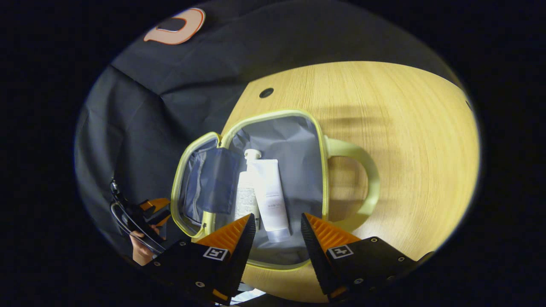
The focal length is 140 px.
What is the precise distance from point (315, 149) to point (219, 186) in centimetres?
20.0

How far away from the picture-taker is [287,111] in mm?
231

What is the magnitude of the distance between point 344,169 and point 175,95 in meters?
0.739

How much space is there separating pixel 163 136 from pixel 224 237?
0.687 metres

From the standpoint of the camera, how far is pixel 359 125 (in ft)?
0.749

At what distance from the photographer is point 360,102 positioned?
24.0 cm

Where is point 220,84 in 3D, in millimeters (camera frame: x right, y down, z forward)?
(-235, -366, 482)

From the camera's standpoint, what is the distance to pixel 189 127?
24.18 inches

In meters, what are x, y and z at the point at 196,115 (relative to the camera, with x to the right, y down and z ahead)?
(-0.395, -0.245, 0.584)

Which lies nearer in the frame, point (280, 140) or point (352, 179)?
point (352, 179)

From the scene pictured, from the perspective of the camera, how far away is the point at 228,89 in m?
0.518

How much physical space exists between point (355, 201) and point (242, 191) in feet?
0.662

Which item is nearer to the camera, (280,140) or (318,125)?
(318,125)

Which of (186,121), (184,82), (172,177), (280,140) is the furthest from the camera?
(172,177)

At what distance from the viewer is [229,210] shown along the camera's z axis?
0.250 m

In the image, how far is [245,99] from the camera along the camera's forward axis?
475mm

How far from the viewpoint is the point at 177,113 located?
0.535 meters

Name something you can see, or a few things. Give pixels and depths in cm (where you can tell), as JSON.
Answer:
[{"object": "white pump bottle", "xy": [246, 196], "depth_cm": 23.4}, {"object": "wooden table", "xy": [405, 140]}, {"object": "white tube", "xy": [269, 194], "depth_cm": 22.0}, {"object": "pale yellow-green suitcase", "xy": [320, 171]}]
